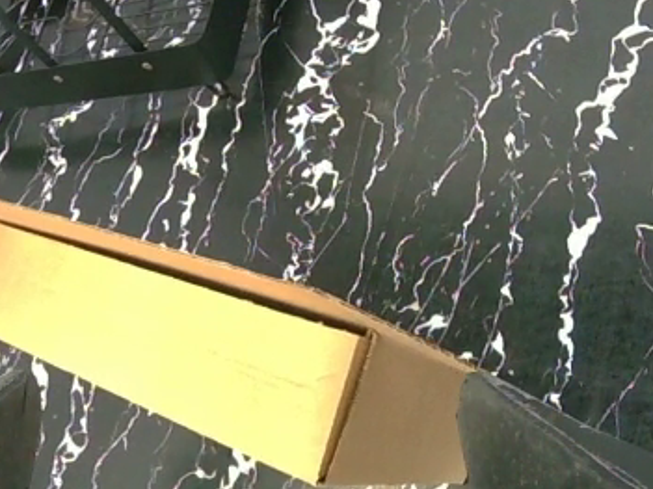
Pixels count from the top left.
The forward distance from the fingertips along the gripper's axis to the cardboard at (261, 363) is 88mm.
